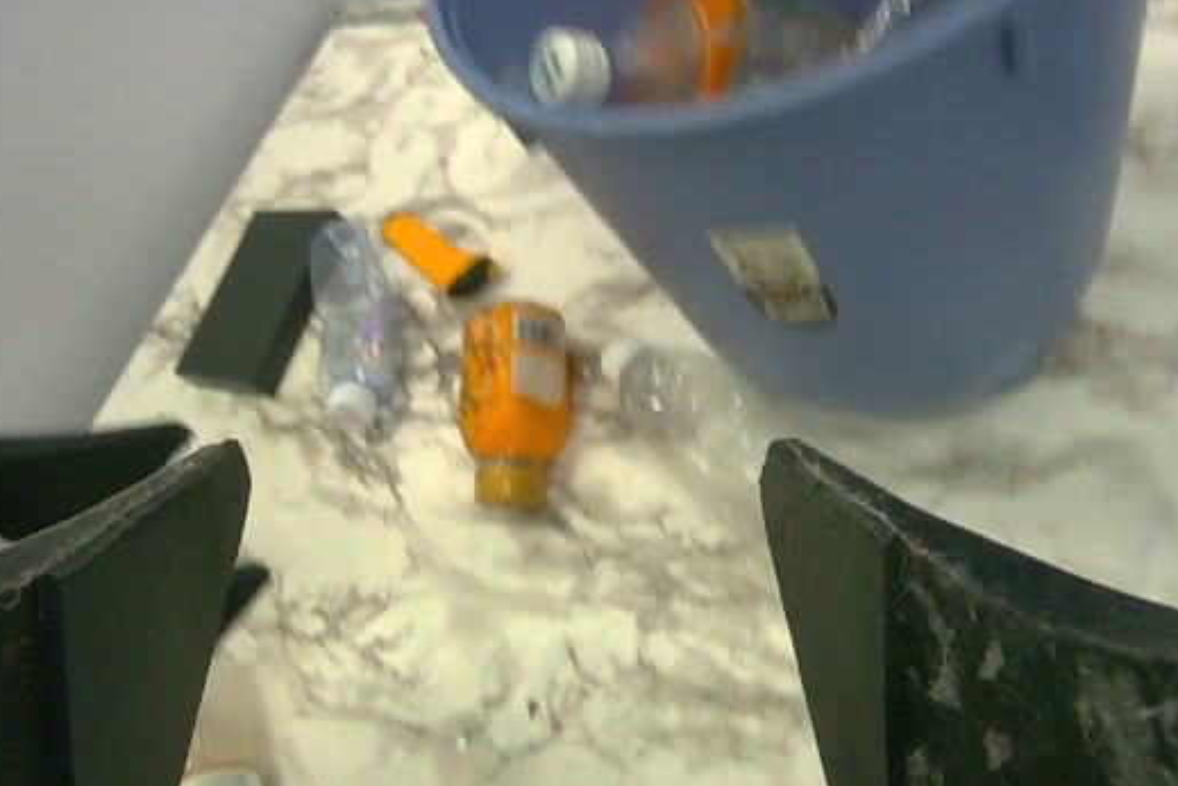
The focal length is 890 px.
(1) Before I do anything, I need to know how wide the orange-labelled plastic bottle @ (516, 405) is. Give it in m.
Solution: About 0.064 m.
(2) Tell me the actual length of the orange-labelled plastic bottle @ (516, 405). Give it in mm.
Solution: I'd guess 117 mm.
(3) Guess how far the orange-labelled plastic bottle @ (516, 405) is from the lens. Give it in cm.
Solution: 49.9 cm, roughly.
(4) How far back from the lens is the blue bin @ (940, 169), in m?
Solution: 0.255 m from the camera.
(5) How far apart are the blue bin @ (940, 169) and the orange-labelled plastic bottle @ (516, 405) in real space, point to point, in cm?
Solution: Around 28.8 cm, point to point.
